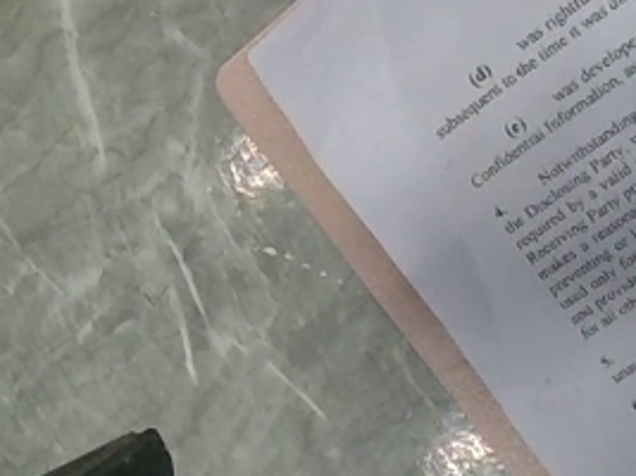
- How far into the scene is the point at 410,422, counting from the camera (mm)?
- I'd say 224 mm.
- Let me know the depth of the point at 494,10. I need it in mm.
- About 202 mm.
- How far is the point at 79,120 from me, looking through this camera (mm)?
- It's 233 mm away.
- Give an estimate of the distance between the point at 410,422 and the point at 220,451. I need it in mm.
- Around 50 mm, point to point.
